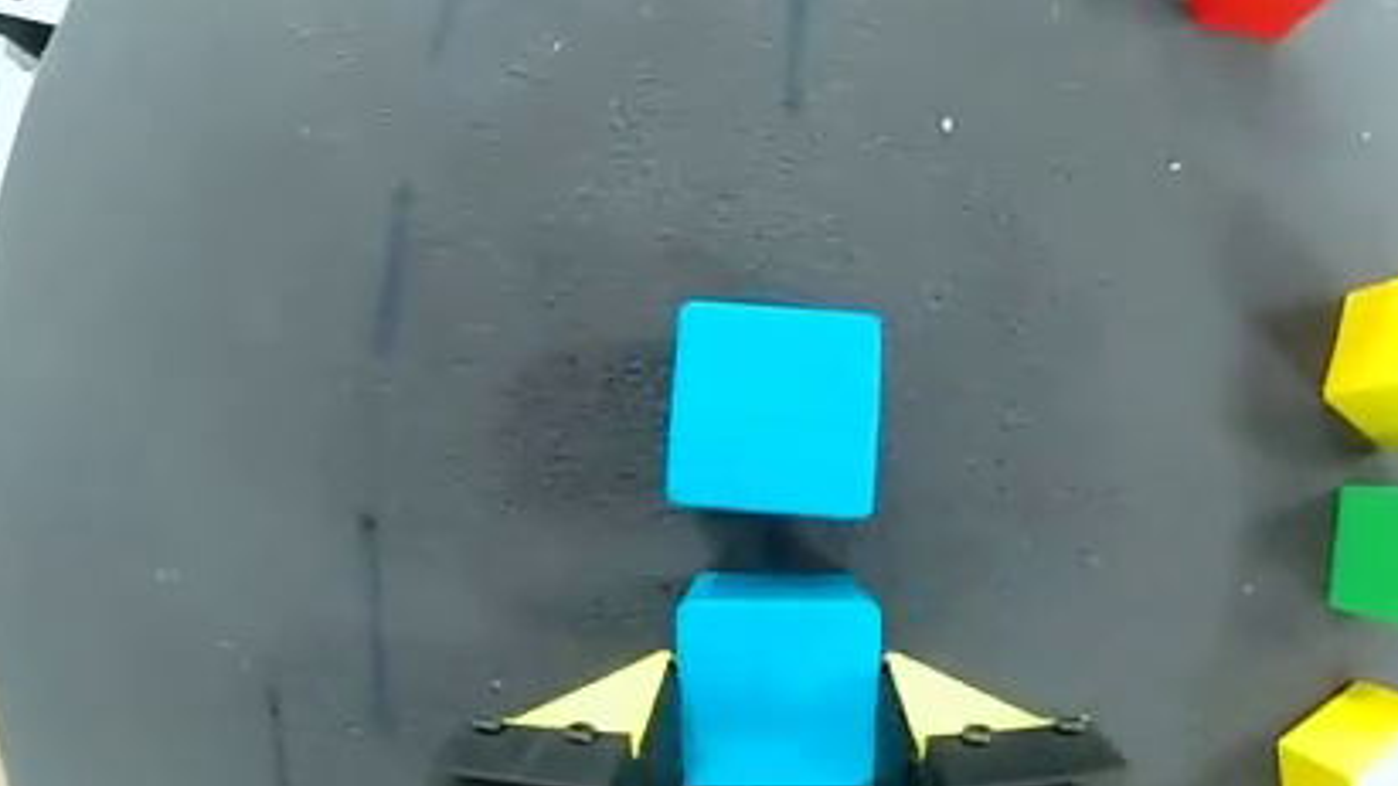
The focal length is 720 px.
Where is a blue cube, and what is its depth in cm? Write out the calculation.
Position in the image: (780, 386)
Edges: (671, 402), (878, 417)
Span in pixels = √((878 − 671)² + (417 − 402)²) = 208 px
Physical span ≈ 3.0 cm
Distance from the camera = focal length × physical span / span in pixels = 720 × 3.0 / 208 = 10.4 cm
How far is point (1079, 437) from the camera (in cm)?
13.2
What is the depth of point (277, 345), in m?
0.133
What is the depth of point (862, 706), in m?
0.100
